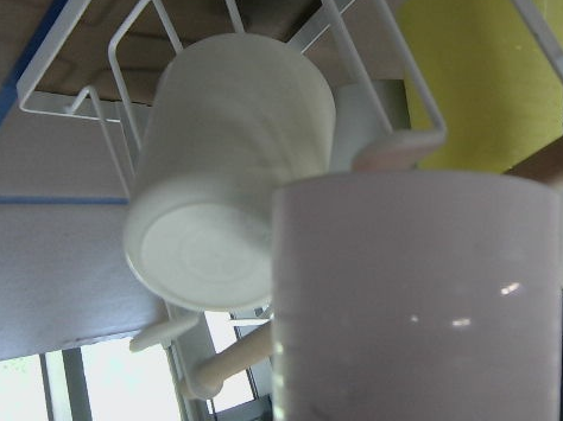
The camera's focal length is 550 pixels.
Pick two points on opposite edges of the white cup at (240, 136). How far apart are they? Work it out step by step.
Actual size: about 9.9 cm
Edge pixels: (194, 309), (267, 38)
Size in the image = sqrt((267 - 194)^2 + (309 - 38)^2) = 281 px
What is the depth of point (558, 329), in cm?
11.4
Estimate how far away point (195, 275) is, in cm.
16.6
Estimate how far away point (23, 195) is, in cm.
38.2
